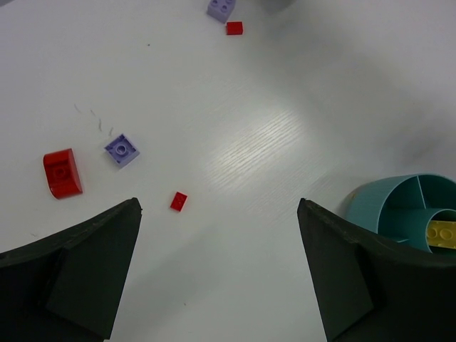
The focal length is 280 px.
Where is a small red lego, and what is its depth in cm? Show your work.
Location: (179, 201)
Endpoints: (174, 210), (182, 193)
Span in pixels = sqrt((182 - 174)^2 + (210 - 193)^2) = 19 px
Actual span ≈ 2.6 cm
Depth = focal length * actual span / span in pixels = 280 * 2.6 / 19 = 38.3 cm
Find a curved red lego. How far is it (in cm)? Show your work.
Location: (63, 173)
Endpoints: (56, 152), (67, 197)
Span in pixels = sqrt((67 - 56)^2 + (197 - 152)^2) = 46 px
Actual span ≈ 6.0 cm
Depth = focal length * actual span / span in pixels = 280 * 6.0 / 46 = 36.5 cm
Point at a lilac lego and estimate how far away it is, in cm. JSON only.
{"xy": [122, 149], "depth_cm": 37.7}
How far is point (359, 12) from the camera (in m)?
0.460
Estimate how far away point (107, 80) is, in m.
0.395
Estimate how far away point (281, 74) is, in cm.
43.1
